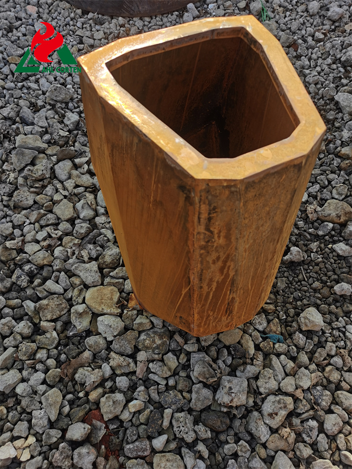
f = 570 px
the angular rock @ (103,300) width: 7cm
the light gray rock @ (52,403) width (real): 3cm
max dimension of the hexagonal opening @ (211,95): 35cm
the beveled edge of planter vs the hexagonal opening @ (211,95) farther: the hexagonal opening
